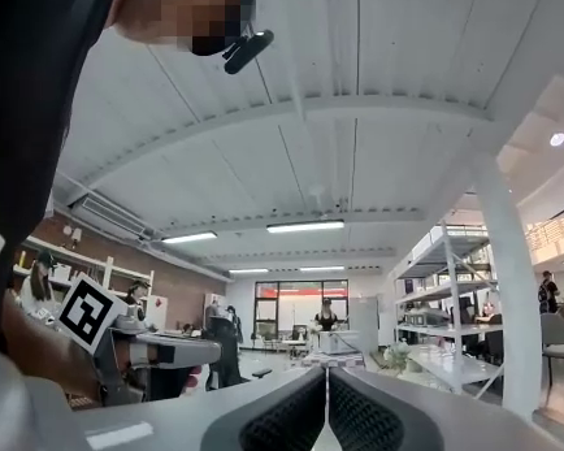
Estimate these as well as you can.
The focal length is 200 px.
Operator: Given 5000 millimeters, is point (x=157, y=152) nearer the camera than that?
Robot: Yes.
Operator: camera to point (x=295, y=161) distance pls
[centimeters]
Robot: Close to 231.6 centimeters.
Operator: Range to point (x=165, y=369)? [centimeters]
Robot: Close to 19.6 centimeters.
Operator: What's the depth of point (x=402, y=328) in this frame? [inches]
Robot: Roughly 89.4 inches from the viewpoint.
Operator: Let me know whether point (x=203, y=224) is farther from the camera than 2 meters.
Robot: Yes.
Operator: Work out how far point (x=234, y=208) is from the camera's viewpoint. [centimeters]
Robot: 333.4 centimeters, roughly.
